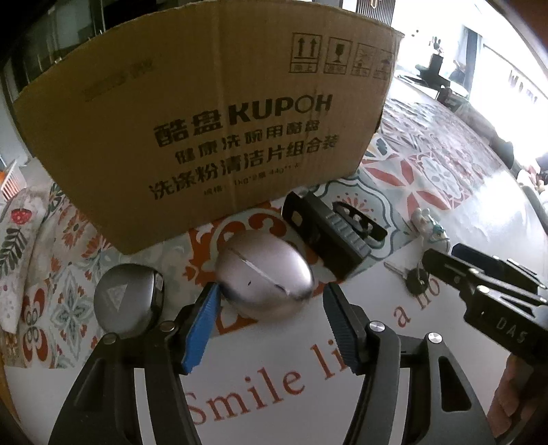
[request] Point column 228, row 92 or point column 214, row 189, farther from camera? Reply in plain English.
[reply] Point column 214, row 189 is the farther one.
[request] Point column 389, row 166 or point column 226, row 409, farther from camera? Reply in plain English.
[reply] Point column 389, row 166 is the farther one.
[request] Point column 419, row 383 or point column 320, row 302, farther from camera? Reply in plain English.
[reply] Point column 320, row 302 is the farther one.
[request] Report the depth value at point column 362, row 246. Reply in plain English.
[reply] The camera is 13 centimeters from point column 362, row 246.
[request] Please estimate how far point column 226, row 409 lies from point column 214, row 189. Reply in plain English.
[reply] Just about 14 centimeters.
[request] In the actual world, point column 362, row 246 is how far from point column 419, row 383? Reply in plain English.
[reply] 9 centimeters
